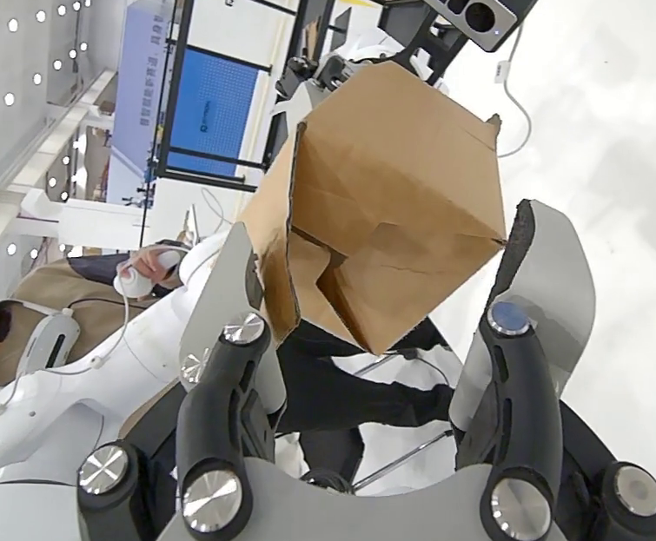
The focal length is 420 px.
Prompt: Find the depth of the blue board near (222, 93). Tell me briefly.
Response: From the viewpoint of this photo, the blue board near (222, 93) is 365.8 cm away.

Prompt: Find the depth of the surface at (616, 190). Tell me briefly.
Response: From the viewpoint of this photo, the surface at (616, 190) is 37.6 cm away.

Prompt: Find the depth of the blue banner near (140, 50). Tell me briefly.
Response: From the viewpoint of this photo, the blue banner near (140, 50) is 494.7 cm away.

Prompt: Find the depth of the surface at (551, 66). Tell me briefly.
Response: From the viewpoint of this photo, the surface at (551, 66) is 44.8 cm away.

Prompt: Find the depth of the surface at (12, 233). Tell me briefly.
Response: From the viewpoint of this photo, the surface at (12, 233) is 504.6 cm away.

